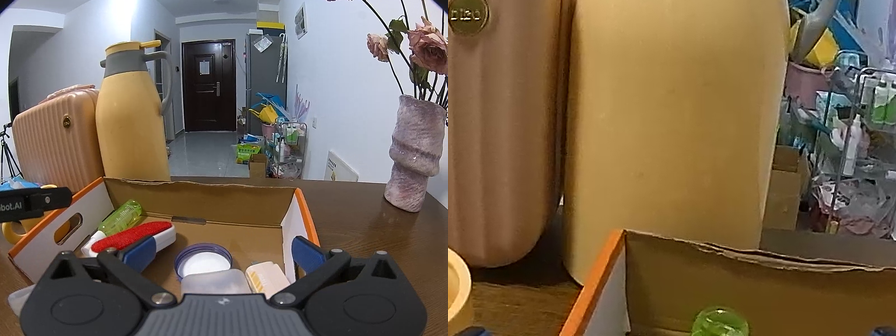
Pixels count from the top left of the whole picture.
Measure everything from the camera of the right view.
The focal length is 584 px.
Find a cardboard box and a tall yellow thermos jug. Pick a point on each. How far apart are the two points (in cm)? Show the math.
Cardboard box: pixel (839, 284), depth ≈ 31.3 cm
Tall yellow thermos jug: pixel (679, 58), depth ≈ 31.7 cm
Difference across the image ≈ 15.3 cm
Depth difference = 31.7 - 31.3 = 0.4 cm
Total distance = √(difference across the image² + depth difference²) = √(15.3² + 0.4²) = 15.3 cm
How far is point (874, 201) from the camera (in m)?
2.028
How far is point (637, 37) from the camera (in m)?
0.314
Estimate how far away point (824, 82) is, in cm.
228.6
